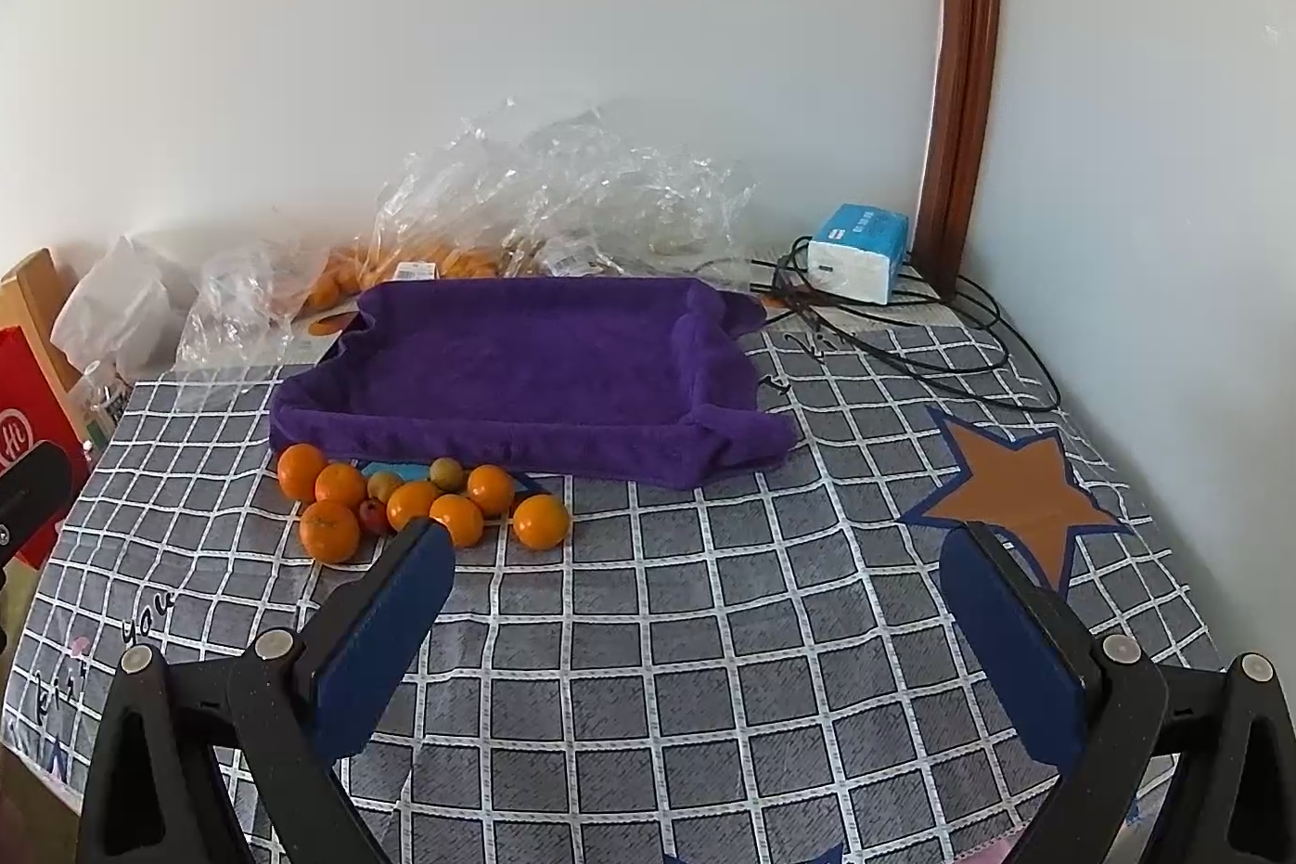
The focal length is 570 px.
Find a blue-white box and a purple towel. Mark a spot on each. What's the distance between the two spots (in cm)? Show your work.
Blue-white box: at (853, 257), depth ≈ 55.5 cm
Purple towel: at (549, 374), depth ≈ 45.8 cm
Offset in the image plane ≈ 30.0 cm
Depth offset = 55.5 - 45.8 = 9.7 cm
Total distance = √(offset in the image plane² + depth offset²) = √(30.0² + 9.7²) = 31.5 cm
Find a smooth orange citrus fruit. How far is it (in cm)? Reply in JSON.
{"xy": [327, 524], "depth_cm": 28.7}
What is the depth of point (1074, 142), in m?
0.447
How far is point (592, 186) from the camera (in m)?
0.581
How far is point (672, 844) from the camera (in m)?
0.189
